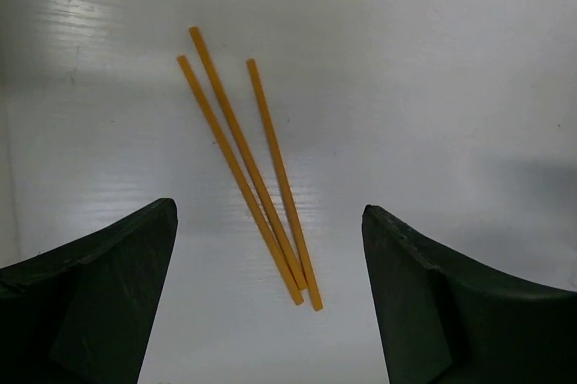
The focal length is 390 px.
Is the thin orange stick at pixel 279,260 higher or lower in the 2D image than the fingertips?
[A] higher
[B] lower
B
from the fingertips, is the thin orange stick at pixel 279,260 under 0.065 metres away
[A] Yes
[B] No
B
